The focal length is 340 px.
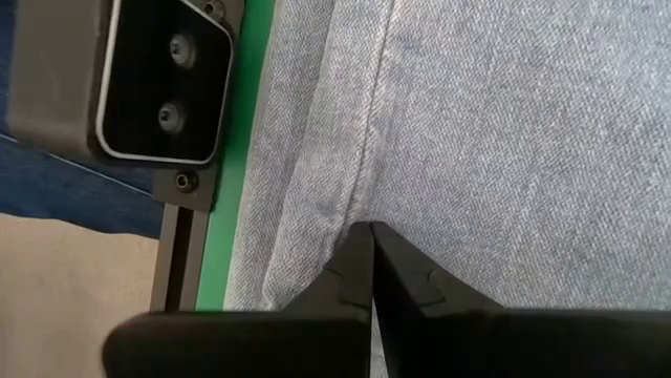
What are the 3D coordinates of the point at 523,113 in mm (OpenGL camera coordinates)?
(56, 23, -101)

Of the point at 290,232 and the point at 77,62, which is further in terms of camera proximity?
the point at 290,232

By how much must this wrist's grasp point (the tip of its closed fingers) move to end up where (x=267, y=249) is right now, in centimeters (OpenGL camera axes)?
(-3.3, -0.2, -0.6)

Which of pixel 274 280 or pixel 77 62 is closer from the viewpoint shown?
pixel 77 62

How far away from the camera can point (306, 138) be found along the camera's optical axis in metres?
0.111

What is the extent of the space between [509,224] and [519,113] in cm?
3.3

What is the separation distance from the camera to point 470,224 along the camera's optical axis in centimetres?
10.4

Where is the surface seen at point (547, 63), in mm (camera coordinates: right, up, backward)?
(62, 37, -99)

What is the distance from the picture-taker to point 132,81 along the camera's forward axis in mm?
73

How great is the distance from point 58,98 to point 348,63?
0.074 m

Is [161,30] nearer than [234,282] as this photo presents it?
Yes

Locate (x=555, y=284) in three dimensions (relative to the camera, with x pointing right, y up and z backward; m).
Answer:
(0.066, -0.028, -0.101)

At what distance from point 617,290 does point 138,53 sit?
0.140 meters

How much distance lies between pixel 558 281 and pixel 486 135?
0.048 meters

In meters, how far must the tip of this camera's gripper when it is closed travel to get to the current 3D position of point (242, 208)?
0.044

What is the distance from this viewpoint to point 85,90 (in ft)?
0.216

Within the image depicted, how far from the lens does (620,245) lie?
9.7cm

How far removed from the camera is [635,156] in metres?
0.096

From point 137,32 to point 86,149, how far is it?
27mm

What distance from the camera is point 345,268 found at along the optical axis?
75 mm

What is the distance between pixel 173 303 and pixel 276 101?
0.083 m

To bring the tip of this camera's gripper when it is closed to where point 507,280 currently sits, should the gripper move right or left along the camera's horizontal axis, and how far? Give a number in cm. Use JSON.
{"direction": "right", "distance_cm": 4.2}

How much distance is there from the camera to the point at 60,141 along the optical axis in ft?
0.224

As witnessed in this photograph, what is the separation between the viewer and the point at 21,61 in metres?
0.067
